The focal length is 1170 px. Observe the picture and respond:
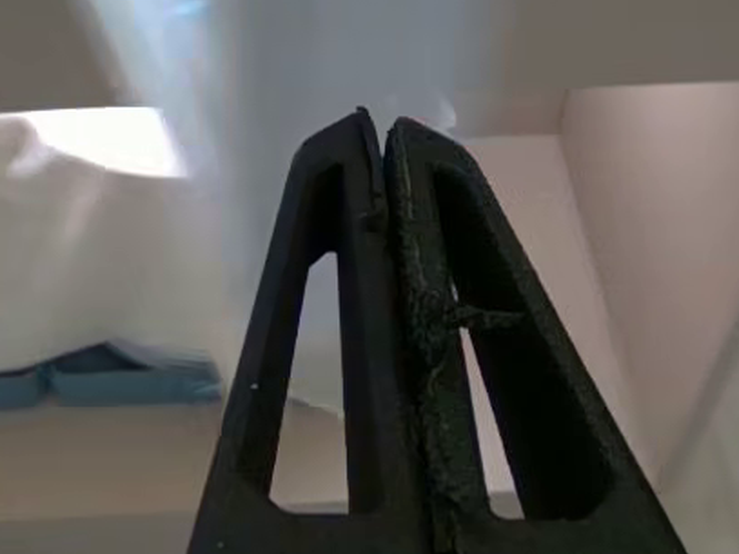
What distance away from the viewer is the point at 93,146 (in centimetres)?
68.3

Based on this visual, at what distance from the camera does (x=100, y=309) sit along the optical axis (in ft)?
2.516

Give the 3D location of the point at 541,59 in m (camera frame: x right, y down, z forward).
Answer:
(0.072, -0.093, 0.508)

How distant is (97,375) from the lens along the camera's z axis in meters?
0.841

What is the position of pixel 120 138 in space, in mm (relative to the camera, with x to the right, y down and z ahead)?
(-147, -81, 684)

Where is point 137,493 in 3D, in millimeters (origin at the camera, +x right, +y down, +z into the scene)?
(-164, 150, 827)

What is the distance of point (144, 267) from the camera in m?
0.729

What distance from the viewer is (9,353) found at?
0.793 meters

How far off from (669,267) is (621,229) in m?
0.105

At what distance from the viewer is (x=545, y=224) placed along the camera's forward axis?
3.213 ft

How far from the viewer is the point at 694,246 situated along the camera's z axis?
2.431ft

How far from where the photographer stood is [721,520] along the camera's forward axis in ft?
4.228

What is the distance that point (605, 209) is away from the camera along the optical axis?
3.002 feet
